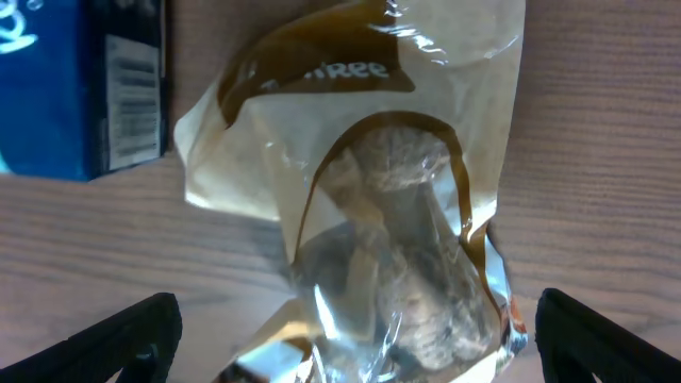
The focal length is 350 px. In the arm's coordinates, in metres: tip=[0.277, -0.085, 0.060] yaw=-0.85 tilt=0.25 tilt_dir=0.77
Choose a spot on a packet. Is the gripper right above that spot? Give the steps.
Packet: pixel (394, 213)
Going straight down, the gripper lands at: (340, 300)
Gap right in the picture ≈ 0.017 m
Gap up in the picture ≈ 0.022 m
Picture right, in the arm's axes = (cos(yaw), sin(yaw)) = (cos(-0.85), sin(-0.85)) = (0.660, -0.751)
Picture up, in the arm's axes = (-sin(yaw), cos(yaw)) = (0.751, 0.660)
Move = gap right × picture right + gap up × picture up = 0.017 × (0.660, -0.751) + 0.022 × (0.751, 0.660) = (0.028, 0.002) m
New position = tip + move = (0.277, -0.085) + (0.028, 0.002) = (0.305, -0.083) m
Length of the move = √(0.028² + 0.002²) = 0.028 m
Lined up (within 0.02 m)? 0.028 ≥ 0.02, so no
